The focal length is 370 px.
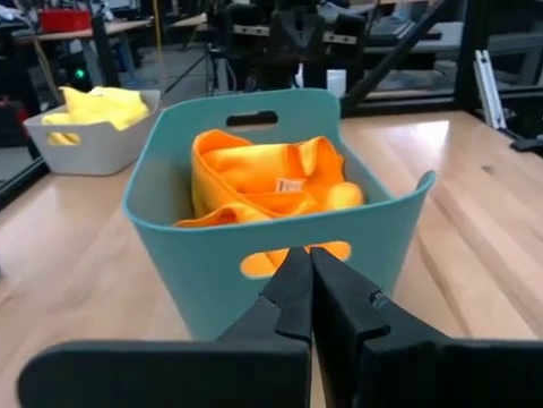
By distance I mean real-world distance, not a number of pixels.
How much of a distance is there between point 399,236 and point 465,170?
337mm

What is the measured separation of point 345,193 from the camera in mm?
315

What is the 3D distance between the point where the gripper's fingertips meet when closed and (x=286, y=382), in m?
0.07

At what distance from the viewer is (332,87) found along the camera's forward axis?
3.768ft

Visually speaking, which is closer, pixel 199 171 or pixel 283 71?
pixel 199 171

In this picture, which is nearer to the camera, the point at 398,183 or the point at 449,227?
the point at 449,227

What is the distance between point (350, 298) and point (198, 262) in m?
0.14

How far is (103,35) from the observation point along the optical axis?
4268 mm

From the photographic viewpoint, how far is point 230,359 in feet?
0.11

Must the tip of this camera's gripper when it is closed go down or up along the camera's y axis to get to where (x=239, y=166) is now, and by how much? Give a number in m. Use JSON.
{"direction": "up", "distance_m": 0.055}

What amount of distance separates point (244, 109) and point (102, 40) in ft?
15.35

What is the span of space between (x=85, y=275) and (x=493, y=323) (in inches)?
13.99

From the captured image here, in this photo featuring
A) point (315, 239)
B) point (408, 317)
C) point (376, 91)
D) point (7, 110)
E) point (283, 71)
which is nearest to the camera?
point (408, 317)

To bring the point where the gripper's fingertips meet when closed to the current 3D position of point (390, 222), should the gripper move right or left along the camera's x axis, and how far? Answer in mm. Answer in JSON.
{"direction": "right", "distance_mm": 54}

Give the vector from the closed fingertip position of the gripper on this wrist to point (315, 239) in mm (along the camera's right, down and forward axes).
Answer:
(11, -2, 83)

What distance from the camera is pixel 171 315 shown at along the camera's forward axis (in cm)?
30.0

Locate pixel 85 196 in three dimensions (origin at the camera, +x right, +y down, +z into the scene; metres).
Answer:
(-0.257, -0.010, 0.506)

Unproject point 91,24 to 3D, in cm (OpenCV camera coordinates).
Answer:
(-207.6, -206.2, 422.2)

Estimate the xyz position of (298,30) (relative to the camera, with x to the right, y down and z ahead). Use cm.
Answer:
(3.6, -23.4, 49.5)

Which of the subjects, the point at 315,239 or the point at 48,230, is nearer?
the point at 315,239

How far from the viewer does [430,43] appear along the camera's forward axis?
990mm

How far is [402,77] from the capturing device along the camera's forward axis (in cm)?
102.1

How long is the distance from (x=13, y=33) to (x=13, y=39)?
97mm

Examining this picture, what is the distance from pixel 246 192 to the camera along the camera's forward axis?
326mm

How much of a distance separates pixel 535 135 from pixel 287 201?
2.251 feet

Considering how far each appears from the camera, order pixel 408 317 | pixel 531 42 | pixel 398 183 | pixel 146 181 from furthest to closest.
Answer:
pixel 531 42
pixel 398 183
pixel 146 181
pixel 408 317

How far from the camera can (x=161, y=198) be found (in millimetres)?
299
